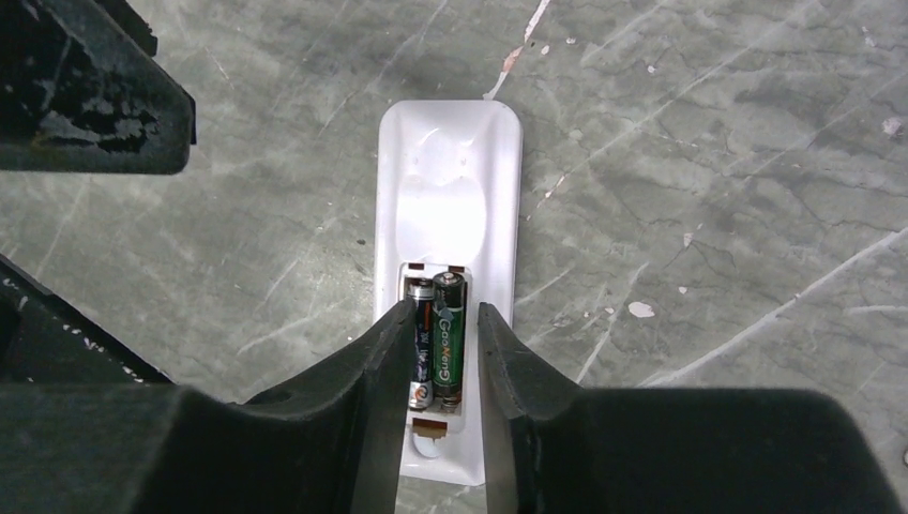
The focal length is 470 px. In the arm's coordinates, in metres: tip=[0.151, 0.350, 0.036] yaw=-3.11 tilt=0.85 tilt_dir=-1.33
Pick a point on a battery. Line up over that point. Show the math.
Battery: pixel (449, 304)
Going straight down, the gripper lands at: (444, 313)
Offset right in the image ≈ 0.002 m
Offset up in the image ≈ 0.003 m
Image right, in the arm's axes = (cos(yaw), sin(yaw)) = (cos(-3.11), sin(-3.11)) = (-1.000, -0.032)
Image up, in the arm's axes = (-sin(yaw), cos(yaw)) = (0.032, -1.000)
Move = offset right × image right + offset up × image up = 0.002 × (-1.000, -0.032) + 0.003 × (0.032, -1.000) = (-0.002, -0.003) m
Goal = tip + move = (0.151, 0.350) + (-0.002, -0.003) = (0.149, 0.347) m
Distance to move = √((-0.002)² + (-0.003)²) = 0.004 m
Already lined up (within 0.02 m)? 0.004 < 0.02, so yes
